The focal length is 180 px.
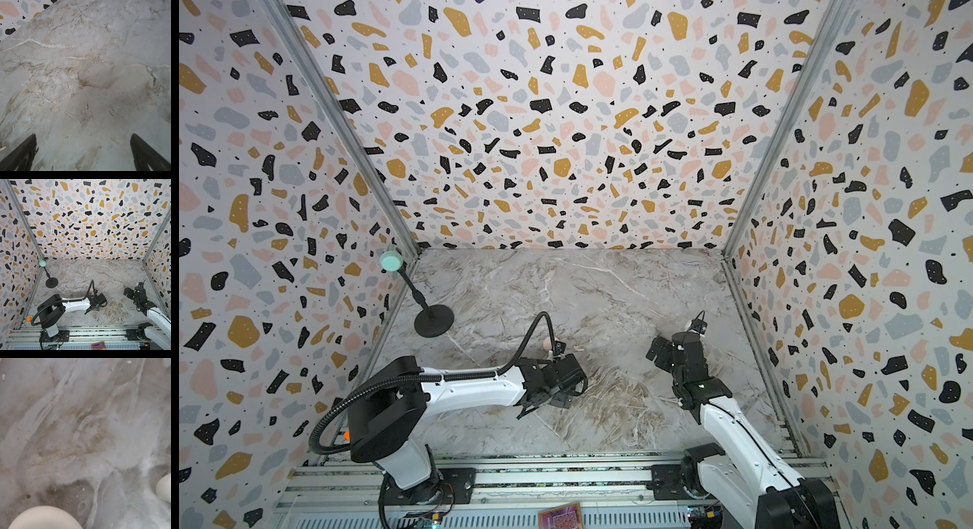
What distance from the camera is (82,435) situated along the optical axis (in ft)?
0.391

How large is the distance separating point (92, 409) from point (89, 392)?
0.010m

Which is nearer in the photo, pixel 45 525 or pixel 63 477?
pixel 45 525

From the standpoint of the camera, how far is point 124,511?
117mm

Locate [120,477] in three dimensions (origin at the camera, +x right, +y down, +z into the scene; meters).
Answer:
(0.020, 0.020, 0.120)

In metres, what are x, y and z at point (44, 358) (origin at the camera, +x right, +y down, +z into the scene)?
(-0.027, -0.049, 0.121)

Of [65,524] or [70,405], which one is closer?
[65,524]

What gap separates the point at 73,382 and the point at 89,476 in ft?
0.181

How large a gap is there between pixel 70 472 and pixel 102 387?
5.2 cm

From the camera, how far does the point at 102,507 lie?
116 mm

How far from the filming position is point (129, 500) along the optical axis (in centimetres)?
11.9

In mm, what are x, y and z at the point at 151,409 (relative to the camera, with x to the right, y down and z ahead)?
(36, -17, 127)

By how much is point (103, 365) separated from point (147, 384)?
27mm

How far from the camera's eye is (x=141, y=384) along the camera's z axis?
5.05 inches

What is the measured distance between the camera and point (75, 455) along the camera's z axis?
0.117 meters

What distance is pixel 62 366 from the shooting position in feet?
0.402

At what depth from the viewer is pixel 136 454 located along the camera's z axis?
0.402ft

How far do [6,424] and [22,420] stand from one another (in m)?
0.011

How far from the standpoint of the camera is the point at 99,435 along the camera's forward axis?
4.75 inches
